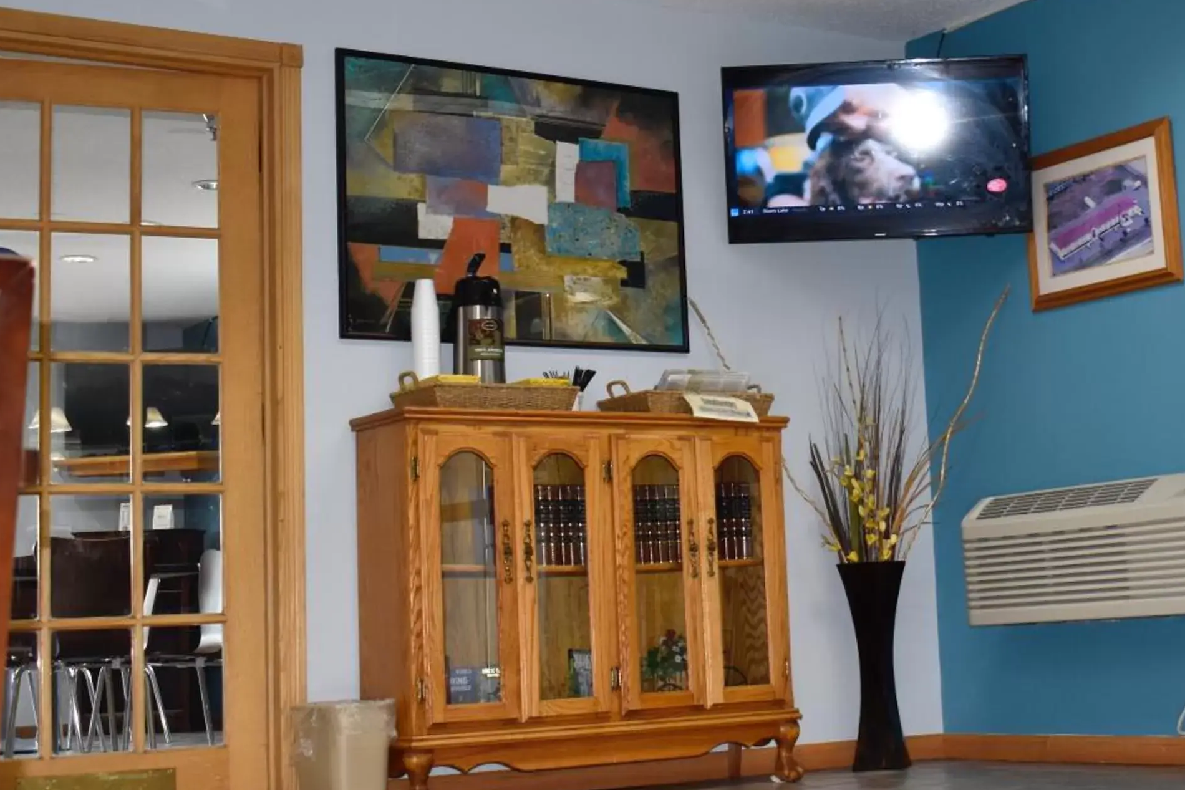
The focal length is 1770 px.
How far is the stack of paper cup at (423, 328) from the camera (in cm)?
508.6
